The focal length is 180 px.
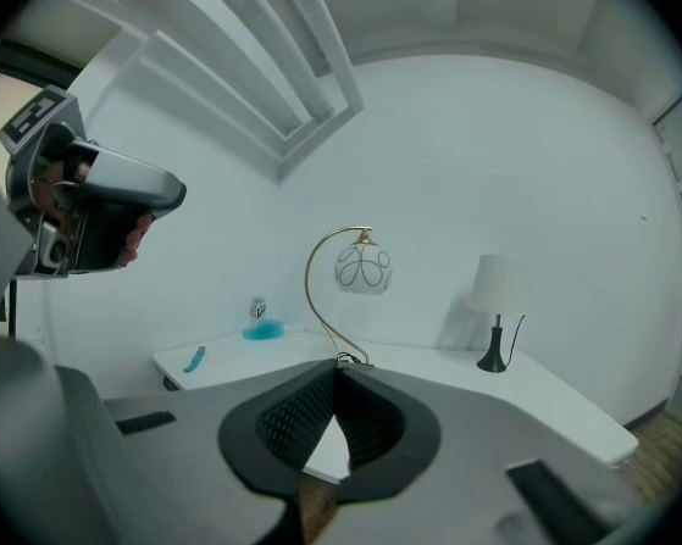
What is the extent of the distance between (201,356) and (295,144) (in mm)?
1164

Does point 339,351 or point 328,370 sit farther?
point 339,351

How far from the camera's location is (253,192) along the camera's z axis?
0.818 meters

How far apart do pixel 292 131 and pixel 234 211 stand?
0.694 metres

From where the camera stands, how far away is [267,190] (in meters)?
0.910

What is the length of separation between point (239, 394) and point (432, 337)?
0.780m

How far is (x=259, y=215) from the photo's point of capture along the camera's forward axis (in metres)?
0.862

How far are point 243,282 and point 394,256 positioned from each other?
680 millimetres

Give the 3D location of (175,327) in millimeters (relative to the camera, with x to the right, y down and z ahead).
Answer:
(-569, 190, 487)

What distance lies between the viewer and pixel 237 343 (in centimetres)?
63.9

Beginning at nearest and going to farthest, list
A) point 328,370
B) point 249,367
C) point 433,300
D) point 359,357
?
point 328,370
point 249,367
point 359,357
point 433,300

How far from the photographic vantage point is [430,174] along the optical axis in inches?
27.95

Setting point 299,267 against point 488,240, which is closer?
point 488,240

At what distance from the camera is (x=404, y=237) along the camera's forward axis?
0.742 meters

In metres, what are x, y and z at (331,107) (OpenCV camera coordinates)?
(-0.049, -0.958, 0.859)

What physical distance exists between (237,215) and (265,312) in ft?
1.566

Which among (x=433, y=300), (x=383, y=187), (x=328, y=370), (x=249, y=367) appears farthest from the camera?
(x=383, y=187)

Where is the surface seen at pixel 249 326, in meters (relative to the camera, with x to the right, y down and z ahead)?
(-0.436, 0.258, 0.806)

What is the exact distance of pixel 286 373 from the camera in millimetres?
85

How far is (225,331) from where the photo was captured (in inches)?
26.88

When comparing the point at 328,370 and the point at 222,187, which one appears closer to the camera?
the point at 328,370

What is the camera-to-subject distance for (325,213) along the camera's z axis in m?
0.867

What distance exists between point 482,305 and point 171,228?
1021mm
